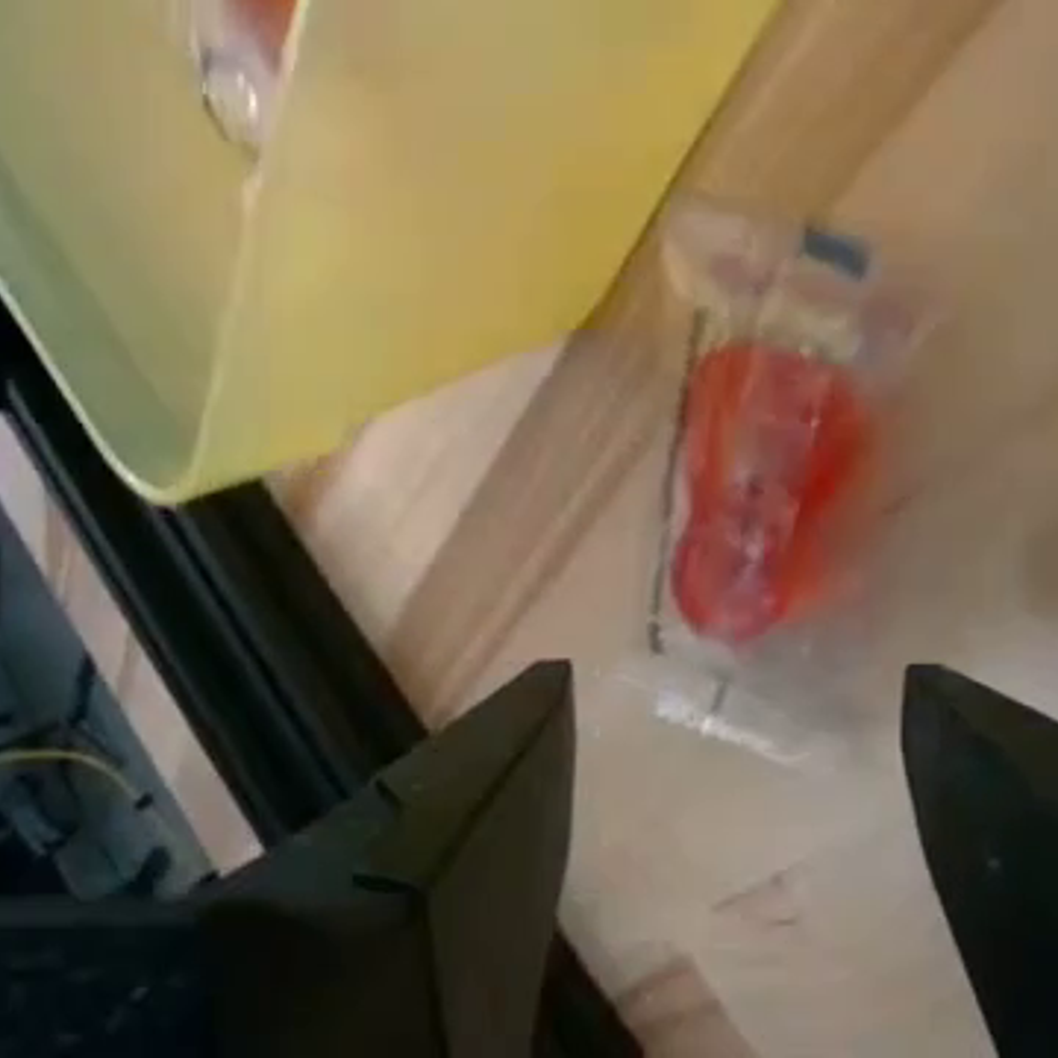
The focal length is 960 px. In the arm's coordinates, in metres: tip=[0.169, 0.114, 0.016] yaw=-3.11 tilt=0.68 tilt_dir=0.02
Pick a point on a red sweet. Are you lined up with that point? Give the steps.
Red sweet: at (756, 530)
Where the gripper would land, going straight down: (868, 618)
Gap right in the image ≈ -0.014 m
Gap up in the image ≈ 0.011 m
Image right, in the arm's axes = (cos(yaw), sin(yaw)) = (cos(-3.11), sin(-3.11)) = (-1.000, -0.032)
Image up, in the arm's axes = (-sin(yaw), cos(yaw)) = (0.032, -1.000)
Move = gap right * image right + gap up * image up = -0.014 * (-1.000, -0.032) + 0.011 * (0.032, -1.000) = (0.014, -0.011) m
New position = tip + move = (0.169, 0.114) + (0.014, -0.011) = (0.183, 0.103) m
Length of the move = sqrt(0.014^2 + (-0.011)^2) = 0.018 m
Lined up (within 0.02 m)? 0.018 < 0.02, so yes
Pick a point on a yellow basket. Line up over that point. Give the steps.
Yellow basket: at (398, 204)
Where the gripper would land, going straight down: (868, 618)
Gap right in the image ≈ -0.028 m
Gap up in the image ≈ 0.055 m
Image right, in the arm's axes = (cos(yaw), sin(yaw)) = (cos(-3.11), sin(-3.11)) = (-1.000, -0.032)
Image up, in the arm's axes = (-sin(yaw), cos(yaw)) = (0.032, -1.000)
Move = gap right * image right + gap up * image up = -0.028 * (-1.000, -0.032) + 0.055 * (0.032, -1.000) = (0.030, -0.054) m
New position = tip + move = (0.169, 0.114) + (0.030, -0.054) = (0.199, 0.060) m
Length of the move = sqrt(0.030^2 + (-0.054)^2) = 0.062 m
Lined up before moving (within 0.02 m)? 0.062 >= 0.02, so no
